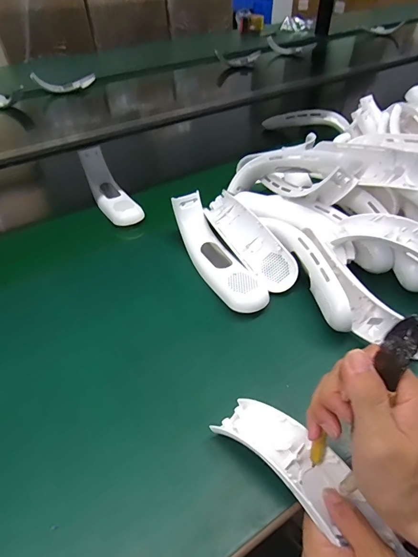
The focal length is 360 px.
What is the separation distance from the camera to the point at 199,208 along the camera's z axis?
0.514 metres

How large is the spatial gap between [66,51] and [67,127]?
0.336m

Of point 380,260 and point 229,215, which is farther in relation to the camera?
point 229,215

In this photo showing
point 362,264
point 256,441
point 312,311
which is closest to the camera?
point 256,441

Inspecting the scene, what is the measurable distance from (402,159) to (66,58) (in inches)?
64.25

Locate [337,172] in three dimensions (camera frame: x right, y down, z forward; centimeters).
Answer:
(16.1, -13.3, 45.9)

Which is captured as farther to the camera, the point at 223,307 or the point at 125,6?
the point at 125,6

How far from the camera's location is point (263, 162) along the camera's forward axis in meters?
0.548

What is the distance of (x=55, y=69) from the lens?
158.3 cm

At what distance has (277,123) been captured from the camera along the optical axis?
82.1 cm

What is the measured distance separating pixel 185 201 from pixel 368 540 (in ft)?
1.356

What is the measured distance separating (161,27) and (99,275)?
5.565 feet

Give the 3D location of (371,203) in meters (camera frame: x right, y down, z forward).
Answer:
(0.214, -0.099, 0.480)

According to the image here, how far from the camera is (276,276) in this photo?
1.513 feet

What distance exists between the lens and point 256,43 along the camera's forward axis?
5.509 feet

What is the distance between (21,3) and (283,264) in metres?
1.593

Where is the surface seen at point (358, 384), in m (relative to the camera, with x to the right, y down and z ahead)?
(0.094, 0.067, 0.229)

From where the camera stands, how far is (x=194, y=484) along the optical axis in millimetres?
296

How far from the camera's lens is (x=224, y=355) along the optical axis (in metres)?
0.395

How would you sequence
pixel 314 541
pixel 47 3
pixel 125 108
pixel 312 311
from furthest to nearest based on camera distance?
pixel 125 108 > pixel 47 3 > pixel 312 311 > pixel 314 541

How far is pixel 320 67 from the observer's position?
1.595 m

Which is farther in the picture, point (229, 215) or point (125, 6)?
point (125, 6)

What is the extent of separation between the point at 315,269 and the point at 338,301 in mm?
50
